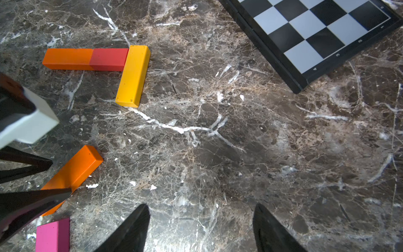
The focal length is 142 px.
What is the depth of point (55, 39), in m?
0.263
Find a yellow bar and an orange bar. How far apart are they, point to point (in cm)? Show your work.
Yellow bar: at (133, 76), depth ≈ 20.8 cm
Orange bar: at (67, 59), depth ≈ 23.0 cm
Difference across the image ≈ 12.3 cm
Depth difference = 23.0 - 20.8 = 2.2 cm
Total distance = √(difference across the image² + depth difference²) = √(12.3² + 2.2²) = 12.5 cm
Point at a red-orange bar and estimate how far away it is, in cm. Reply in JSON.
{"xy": [109, 60], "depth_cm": 22.0}
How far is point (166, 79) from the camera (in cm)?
21.9
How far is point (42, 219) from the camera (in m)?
0.189
